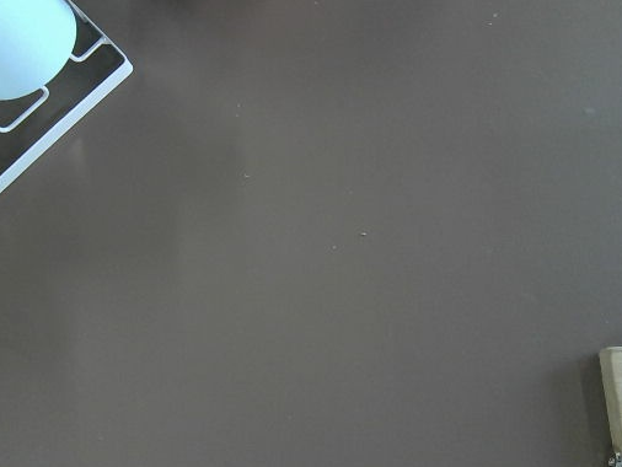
### Tell me the distance from the viewpoint to pixel (484,199). Give it in inches.
15.5 inches

### how far is it pixel (323,337) to pixel (287,55)
Give it in inches.
7.9 inches

### Guess how far pixel (140,430) is from the lens. Give it in inches.
14.5 inches

### If you stretched a string from pixel (484,199) straight to pixel (194,280), how long would it be? Give it in inches.
8.0 inches

### What's the straight distance from pixel (62,226) over to pixel (390,231)? Give it in inches.
8.9 inches

### Give me the range from the camera to pixel (323,337). Give it in inches.
14.9 inches

### What depth would a depth sensor at the camera report for pixel (390,231)? Give it in inches.
15.3 inches

